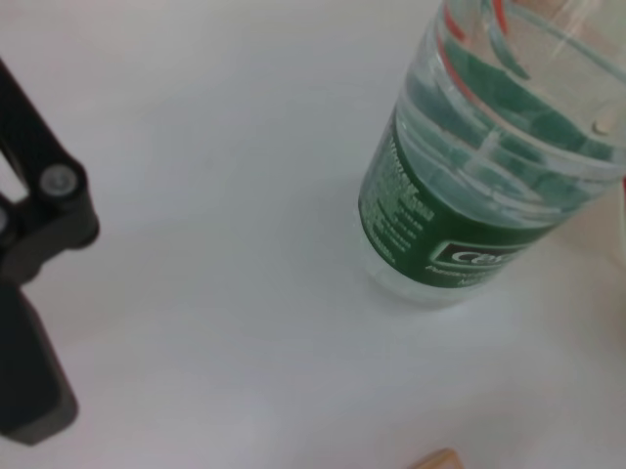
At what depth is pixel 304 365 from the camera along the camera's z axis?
213mm

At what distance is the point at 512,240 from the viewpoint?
0.162 metres

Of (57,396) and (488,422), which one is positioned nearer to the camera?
(57,396)

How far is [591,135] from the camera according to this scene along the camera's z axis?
123mm

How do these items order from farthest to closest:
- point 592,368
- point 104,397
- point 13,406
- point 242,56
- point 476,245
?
1. point 242,56
2. point 592,368
3. point 104,397
4. point 476,245
5. point 13,406

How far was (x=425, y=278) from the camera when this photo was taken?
0.641 feet

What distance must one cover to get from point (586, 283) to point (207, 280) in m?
0.150

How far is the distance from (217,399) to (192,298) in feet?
0.123

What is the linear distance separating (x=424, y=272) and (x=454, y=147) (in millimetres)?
62

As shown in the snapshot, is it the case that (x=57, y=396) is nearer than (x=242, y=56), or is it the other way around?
(x=57, y=396)

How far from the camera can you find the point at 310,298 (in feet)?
0.732

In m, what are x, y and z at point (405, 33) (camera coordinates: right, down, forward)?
(0.040, -0.095, 0.279)

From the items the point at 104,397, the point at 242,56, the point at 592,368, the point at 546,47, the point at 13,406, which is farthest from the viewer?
the point at 242,56

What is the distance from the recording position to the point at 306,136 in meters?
0.251

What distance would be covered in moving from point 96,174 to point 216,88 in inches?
2.45

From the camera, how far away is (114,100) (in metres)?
0.245

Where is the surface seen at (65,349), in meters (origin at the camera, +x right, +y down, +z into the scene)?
(-0.087, 0.039, 0.204)

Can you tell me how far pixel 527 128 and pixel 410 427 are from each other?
0.411ft

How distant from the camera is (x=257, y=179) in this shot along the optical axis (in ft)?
0.787

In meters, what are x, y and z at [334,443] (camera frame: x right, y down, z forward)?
(0.005, 0.071, 0.204)

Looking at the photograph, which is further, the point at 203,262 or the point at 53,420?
the point at 203,262

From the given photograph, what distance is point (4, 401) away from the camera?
0.069 meters
